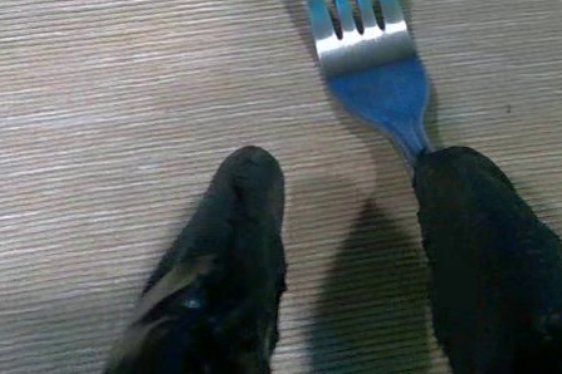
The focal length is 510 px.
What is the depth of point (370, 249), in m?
0.118
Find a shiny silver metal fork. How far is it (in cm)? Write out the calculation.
Position in the image: (372, 69)
Edges: (314, 41), (402, 16)
Size in the image = √((402 − 314)² + (41 − 16)²) = 91 px
Actual size ≈ 2.5 cm
Distance = focal length × actual size ÷ size in the image = 510 × 2.5 ÷ 91 = 14.0 cm
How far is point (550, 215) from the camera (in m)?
0.121
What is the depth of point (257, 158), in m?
0.099
